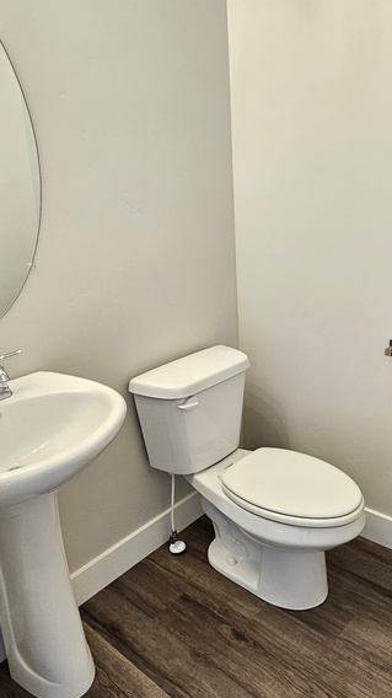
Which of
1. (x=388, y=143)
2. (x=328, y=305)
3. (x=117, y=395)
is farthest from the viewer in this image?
(x=328, y=305)

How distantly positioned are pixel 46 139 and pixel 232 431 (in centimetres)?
113

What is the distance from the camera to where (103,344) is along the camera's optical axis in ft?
5.52

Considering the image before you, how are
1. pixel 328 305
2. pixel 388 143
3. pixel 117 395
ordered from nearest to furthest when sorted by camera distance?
1. pixel 117 395
2. pixel 388 143
3. pixel 328 305

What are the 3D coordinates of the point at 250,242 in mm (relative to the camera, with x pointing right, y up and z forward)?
(210, 410, 2045)

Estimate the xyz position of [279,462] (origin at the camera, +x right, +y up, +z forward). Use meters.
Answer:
(0.28, -0.38, 1.76)

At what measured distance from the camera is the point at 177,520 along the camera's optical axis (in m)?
2.08

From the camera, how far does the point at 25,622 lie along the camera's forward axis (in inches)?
54.2

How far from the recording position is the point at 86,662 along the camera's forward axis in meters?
1.46

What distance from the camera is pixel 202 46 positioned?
180 cm

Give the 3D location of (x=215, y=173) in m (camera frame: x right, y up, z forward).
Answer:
(0.07, 0.64, 1.95)

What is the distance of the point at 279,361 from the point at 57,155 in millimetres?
1113

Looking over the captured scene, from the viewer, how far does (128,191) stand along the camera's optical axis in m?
1.66

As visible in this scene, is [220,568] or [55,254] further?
[220,568]

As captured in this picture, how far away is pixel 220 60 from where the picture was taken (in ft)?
6.15

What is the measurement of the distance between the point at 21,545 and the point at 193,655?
0.65m

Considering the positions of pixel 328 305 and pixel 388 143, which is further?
pixel 328 305

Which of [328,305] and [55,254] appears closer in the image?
[55,254]

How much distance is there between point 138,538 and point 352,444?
0.86 m

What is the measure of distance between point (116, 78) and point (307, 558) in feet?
5.11

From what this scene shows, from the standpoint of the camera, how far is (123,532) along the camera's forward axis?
6.15ft

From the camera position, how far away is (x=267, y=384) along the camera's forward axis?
2.16 m

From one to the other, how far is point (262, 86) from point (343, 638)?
1.82 meters
